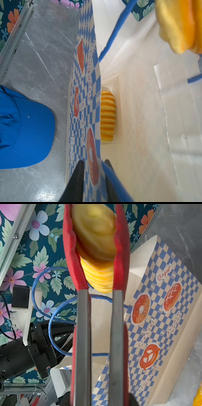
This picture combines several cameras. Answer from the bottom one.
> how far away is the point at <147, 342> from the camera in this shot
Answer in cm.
The camera is 29.9 centimetres from the point at <147, 342>.
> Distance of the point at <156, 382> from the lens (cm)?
Roughly 35.3 centimetres.
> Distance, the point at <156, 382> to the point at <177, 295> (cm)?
approx 18.4 centimetres
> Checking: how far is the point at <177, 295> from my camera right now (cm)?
About 30.2 centimetres.
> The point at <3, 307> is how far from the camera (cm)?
56.8 centimetres or so.
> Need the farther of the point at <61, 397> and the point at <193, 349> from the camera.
The farther one is the point at <61, 397>.
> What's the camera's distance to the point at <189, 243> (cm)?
I'd estimate 48.9 centimetres.
